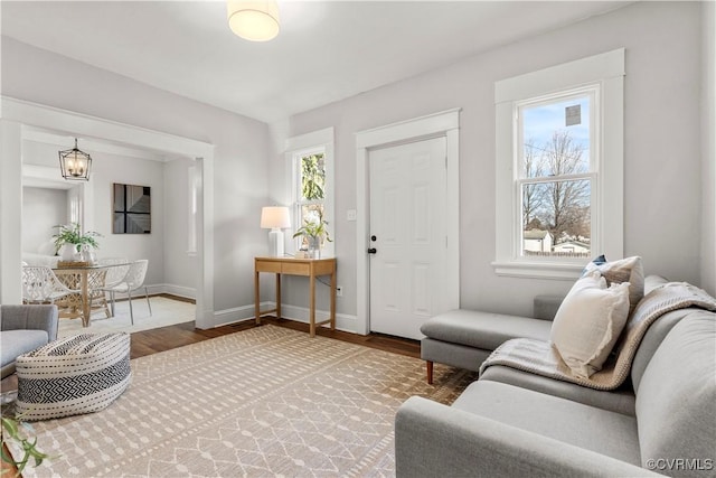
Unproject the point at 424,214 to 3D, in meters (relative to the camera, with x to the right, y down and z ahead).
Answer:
(0.63, -0.23, 3.36)

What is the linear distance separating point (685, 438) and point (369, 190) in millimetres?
3171

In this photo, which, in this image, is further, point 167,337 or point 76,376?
point 167,337

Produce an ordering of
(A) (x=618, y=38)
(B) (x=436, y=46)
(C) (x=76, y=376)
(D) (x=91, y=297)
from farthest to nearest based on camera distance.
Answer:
1. (D) (x=91, y=297)
2. (B) (x=436, y=46)
3. (A) (x=618, y=38)
4. (C) (x=76, y=376)

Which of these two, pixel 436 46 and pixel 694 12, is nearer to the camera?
pixel 694 12

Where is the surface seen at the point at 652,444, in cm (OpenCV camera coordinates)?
(68, 48, 81)

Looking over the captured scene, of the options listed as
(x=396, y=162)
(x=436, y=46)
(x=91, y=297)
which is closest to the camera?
(x=436, y=46)

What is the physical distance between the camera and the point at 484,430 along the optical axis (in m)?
0.88

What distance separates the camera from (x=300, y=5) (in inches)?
91.4

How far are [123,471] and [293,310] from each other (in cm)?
283

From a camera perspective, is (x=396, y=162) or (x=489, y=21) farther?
(x=396, y=162)

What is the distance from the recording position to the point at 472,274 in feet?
9.89

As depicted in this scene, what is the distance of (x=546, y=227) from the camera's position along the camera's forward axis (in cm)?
275

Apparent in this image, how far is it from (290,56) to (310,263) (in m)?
1.91

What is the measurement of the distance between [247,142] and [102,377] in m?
3.08

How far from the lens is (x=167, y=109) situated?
3660mm

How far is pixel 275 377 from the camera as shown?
8.48 feet

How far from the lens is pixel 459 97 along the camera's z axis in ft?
10.1

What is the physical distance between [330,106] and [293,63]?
3.00 ft

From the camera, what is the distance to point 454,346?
2301 mm

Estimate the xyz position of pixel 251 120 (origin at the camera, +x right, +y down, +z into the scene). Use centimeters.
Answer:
(-135, -149, 445)

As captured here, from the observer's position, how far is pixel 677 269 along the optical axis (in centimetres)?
222

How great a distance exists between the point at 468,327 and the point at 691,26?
2.30m
